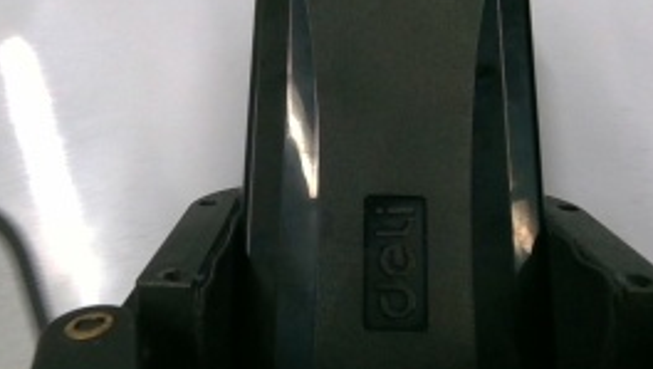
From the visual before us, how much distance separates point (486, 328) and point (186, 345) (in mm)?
38

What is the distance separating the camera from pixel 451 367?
2.71 inches

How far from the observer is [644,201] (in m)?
0.121

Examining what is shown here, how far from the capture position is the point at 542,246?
0.076m

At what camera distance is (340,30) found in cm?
8.3

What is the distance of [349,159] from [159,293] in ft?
0.103

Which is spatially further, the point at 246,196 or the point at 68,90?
the point at 68,90

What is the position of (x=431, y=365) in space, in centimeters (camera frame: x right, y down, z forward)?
(1.4, 2.3, 6.9)

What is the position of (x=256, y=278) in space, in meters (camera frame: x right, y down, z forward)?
(-0.010, 0.013, 0.073)

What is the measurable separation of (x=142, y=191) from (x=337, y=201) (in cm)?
5.8

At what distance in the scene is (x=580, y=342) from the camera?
0.222 ft

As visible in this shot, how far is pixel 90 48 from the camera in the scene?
0.124m

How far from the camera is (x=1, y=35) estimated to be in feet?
0.405

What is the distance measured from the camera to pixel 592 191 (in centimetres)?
12.1

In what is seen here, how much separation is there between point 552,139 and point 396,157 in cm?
6.3

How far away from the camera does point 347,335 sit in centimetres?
7.0

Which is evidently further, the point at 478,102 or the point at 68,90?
the point at 68,90

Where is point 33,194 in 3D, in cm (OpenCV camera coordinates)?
(-6.3, 0.2, 11.5)

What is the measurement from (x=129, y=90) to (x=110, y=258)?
0.125 feet

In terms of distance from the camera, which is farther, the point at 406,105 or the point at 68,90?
the point at 68,90

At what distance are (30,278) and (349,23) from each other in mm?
83
